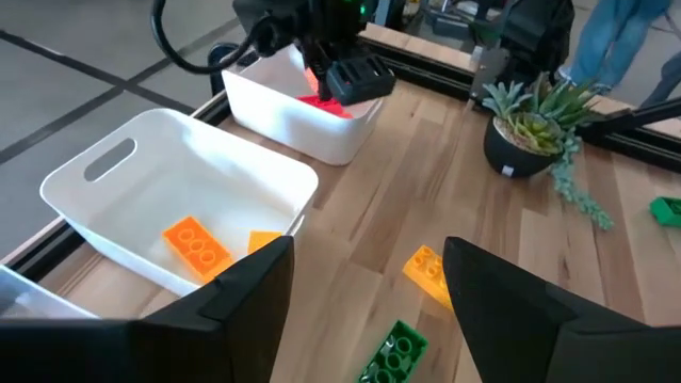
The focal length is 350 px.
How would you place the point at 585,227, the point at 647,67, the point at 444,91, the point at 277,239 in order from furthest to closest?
1. the point at 647,67
2. the point at 444,91
3. the point at 585,227
4. the point at 277,239

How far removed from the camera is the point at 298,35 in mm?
296

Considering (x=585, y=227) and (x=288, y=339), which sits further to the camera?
(x=585, y=227)

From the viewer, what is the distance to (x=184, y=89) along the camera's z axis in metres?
1.942

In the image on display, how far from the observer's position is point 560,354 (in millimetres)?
60

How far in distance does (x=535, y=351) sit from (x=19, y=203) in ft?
5.836

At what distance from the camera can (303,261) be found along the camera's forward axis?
0.348 meters

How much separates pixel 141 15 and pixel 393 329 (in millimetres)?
2972

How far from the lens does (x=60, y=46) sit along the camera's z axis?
2085 mm

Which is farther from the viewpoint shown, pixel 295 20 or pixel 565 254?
pixel 565 254

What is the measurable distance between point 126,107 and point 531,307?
2.109m

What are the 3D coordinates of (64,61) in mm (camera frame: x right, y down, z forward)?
(-1596, -752, 1995)

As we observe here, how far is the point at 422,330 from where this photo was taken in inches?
12.46

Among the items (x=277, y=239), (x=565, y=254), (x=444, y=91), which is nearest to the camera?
(x=277, y=239)

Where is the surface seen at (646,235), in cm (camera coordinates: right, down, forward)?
(39.0, 5.6, 43.2)

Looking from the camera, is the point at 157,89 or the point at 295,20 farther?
the point at 157,89

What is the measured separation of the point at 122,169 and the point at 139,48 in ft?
7.500

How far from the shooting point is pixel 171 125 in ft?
1.179

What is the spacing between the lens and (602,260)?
0.396 m

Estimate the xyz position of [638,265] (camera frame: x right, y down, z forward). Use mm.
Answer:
(351, 87, 398)

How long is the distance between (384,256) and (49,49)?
2612 millimetres

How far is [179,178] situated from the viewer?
1.285 ft

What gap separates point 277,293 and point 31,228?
160.6cm
